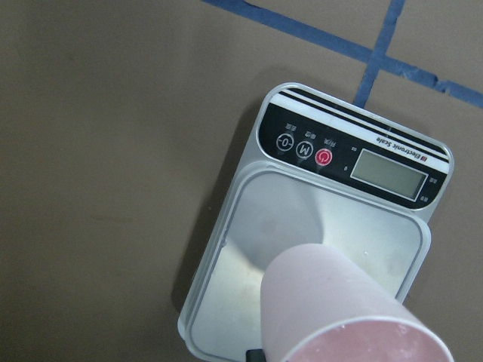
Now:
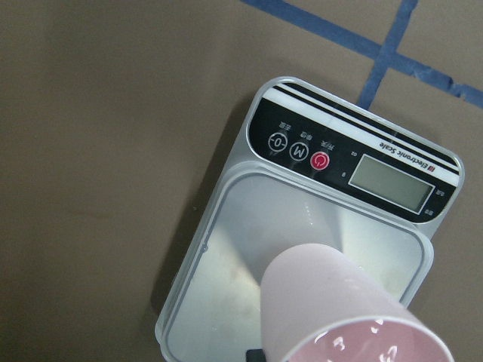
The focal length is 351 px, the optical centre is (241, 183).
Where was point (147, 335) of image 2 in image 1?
[170, 331]
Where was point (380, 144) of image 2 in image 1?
[377, 139]
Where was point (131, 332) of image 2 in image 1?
[154, 329]
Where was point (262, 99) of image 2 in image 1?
[269, 104]
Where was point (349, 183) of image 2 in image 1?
[351, 176]
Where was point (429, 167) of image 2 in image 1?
[421, 157]
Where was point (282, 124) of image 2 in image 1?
[288, 126]
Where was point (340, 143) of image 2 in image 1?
[341, 140]
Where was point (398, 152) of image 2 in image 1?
[393, 145]
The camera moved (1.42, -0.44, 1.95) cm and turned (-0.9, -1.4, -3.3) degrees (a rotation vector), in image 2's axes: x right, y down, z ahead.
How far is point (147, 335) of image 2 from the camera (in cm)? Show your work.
Match in image 1: (170, 331)
Lens distortion: small
Without the rotation = (170, 331) rotated by (0.9, 1.4, 3.3) degrees = (171, 320)
Shift in x = 171 - 147 = 24 px
Pixels from centre = 171 - 241 = -70 px
Depth = (focal length * move right - pixels from centre * move ahead) / shift = (351 * 1.42 - (-70) * 1.95) / 24 = (498.42 - (-136.5)) / 24 = 634.92 / 24 = 26.5 cm
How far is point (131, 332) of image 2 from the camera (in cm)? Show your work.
Match in image 1: (154, 329)
Lens distortion: small
Without the rotation = (154, 329) rotated by (0.9, 1.4, 3.3) degrees = (156, 317)
Shift in x = 156 - 131 = 25 px
Pixels from centre = 156 - 241 = -85 px
Depth = (focal length * move right - pixels from centre * move ahead) / shift = (351 * 1.42 - (-85) * 1.95) / 25 = (498.42 - (-165.75)) / 25 = 664.17 / 25 = 26.6 cm
